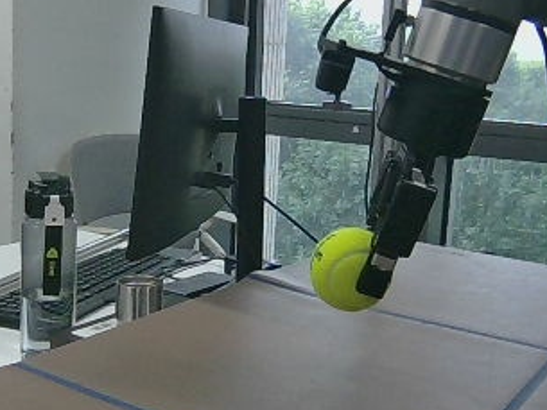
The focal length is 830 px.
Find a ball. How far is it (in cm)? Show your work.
Pixel: (341, 253)
Endpoints: (339, 230), (346, 310)
Size in pixels = √((346 - 339)² + (310 - 230)²) = 80 px
True size ≈ 6.1 cm
Distance from the camera = focal length · true size / size in pixels = 830 · 6.1 / 80 = 63.3 cm
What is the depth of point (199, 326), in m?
0.90
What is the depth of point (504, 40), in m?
0.58
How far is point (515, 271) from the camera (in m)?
1.21
